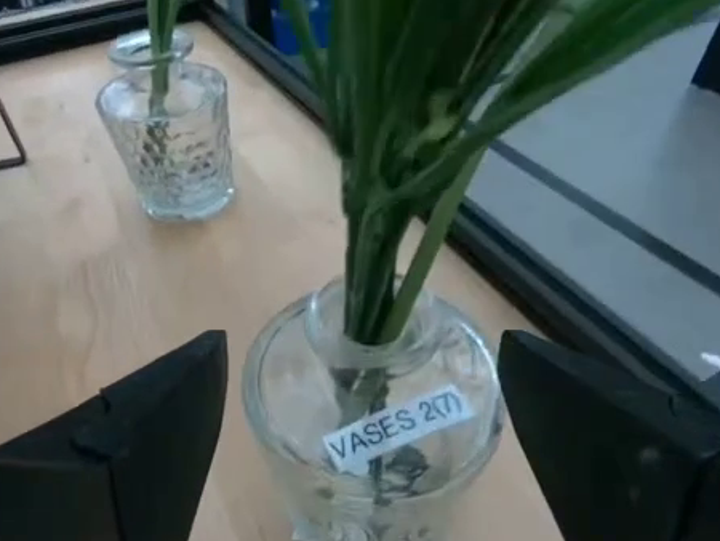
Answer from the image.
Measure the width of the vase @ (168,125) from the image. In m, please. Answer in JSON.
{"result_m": 0.067}

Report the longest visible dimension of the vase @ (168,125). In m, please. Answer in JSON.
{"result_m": 0.098}

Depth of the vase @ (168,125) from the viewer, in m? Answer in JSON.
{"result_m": 0.286}

